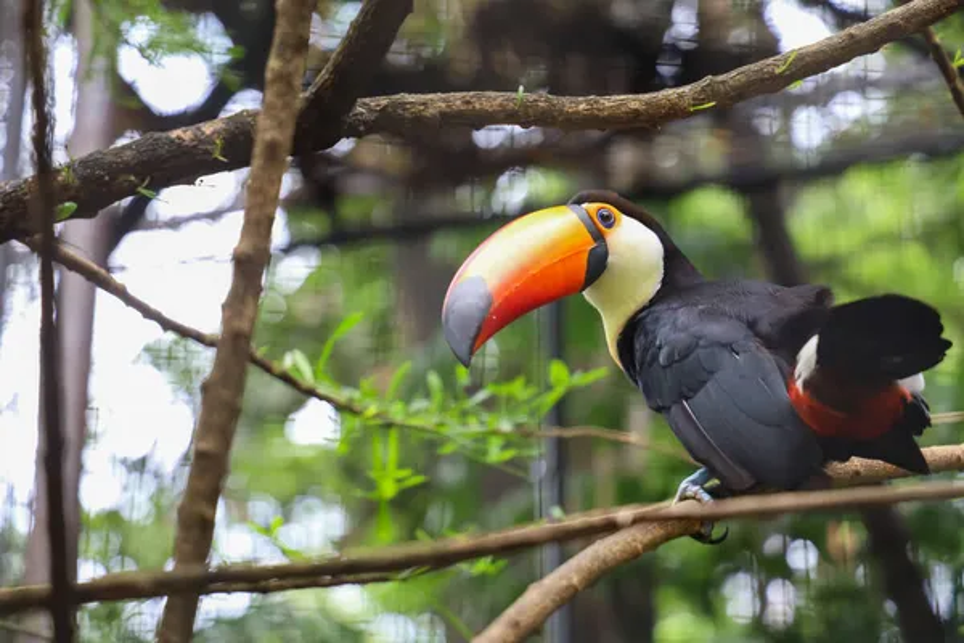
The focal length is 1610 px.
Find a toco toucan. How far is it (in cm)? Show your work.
Position in the image: (712, 346)
Opposite edges: (471, 254), (929, 423)
Size in the image = sqrt((929 - 471)^2 + (423 - 254)^2) = 488 px
Real size: about 39.0 cm
Depth = focal length * real size / size in the image = 1610 * 39.0 / 488 = 128.7 cm
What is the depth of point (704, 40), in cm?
145.1
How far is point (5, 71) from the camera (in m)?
1.331
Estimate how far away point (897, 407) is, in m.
1.173
